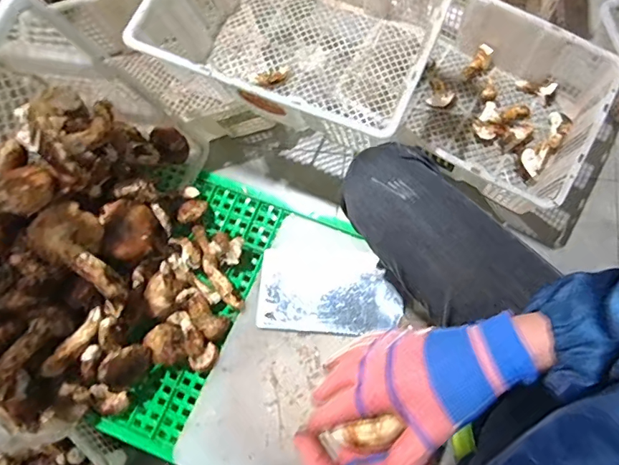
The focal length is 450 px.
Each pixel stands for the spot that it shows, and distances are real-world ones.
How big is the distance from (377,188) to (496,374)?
230 mm

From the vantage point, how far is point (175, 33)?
847 mm

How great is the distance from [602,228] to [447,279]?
61.1 cm

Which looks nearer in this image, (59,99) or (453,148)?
(59,99)

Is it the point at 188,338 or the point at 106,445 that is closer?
the point at 188,338

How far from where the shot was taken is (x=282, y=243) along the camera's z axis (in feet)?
2.386

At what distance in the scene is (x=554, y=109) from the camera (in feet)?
3.091

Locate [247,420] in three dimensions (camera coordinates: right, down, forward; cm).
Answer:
(-8.1, 26.1, 67.7)

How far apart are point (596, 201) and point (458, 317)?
2.055ft

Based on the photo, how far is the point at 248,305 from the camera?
706 mm

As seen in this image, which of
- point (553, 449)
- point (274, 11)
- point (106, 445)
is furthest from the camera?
point (274, 11)

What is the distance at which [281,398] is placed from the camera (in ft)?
2.211

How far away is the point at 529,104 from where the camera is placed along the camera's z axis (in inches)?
37.25

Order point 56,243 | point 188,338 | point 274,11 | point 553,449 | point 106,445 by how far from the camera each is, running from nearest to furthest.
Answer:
point 553,449, point 56,243, point 188,338, point 106,445, point 274,11

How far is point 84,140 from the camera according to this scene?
2.073ft

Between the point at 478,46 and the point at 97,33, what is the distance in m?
0.848

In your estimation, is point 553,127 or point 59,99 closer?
point 59,99

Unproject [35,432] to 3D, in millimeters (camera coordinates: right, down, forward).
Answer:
(-328, 242, 634)

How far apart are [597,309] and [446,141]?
0.717m

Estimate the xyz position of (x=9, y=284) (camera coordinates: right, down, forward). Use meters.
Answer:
(-0.372, 0.063, 0.646)

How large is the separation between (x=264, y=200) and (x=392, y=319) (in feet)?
0.908

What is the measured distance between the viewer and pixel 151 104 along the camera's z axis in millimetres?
650

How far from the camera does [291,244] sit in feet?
2.375
